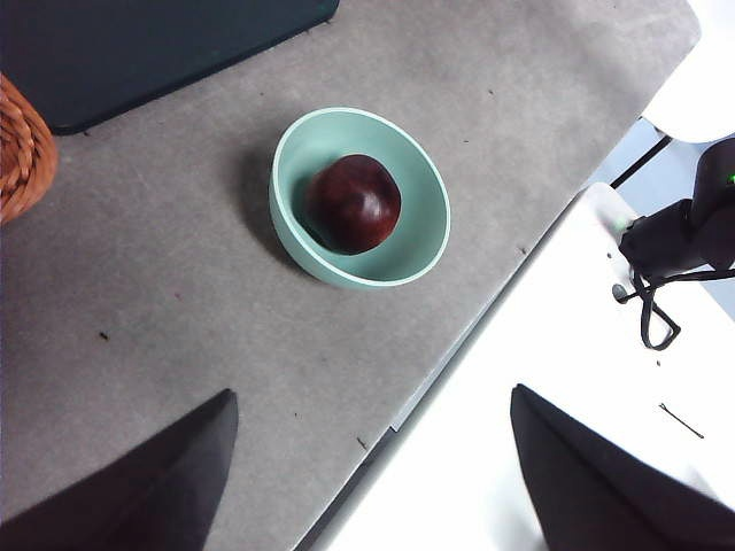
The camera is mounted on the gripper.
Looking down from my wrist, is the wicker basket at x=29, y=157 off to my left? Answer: yep
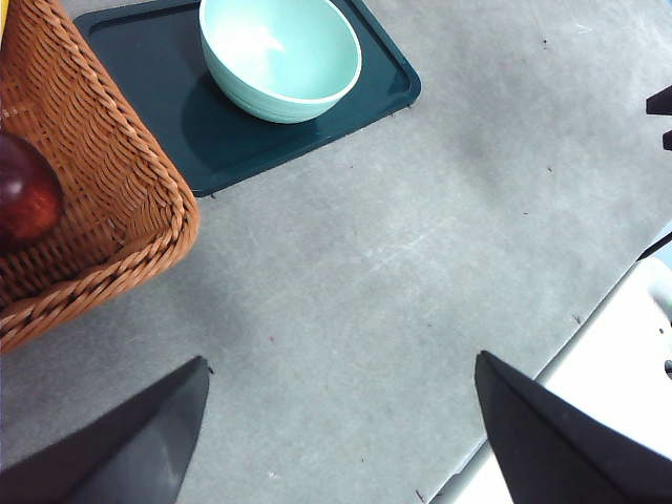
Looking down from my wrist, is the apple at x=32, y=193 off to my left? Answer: yep
